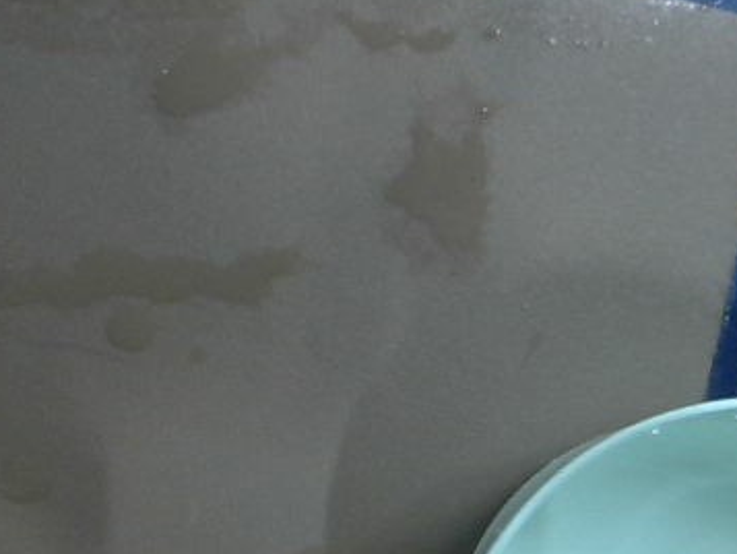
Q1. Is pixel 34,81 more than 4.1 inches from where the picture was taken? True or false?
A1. true

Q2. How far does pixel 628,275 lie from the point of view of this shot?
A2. 0.210 meters

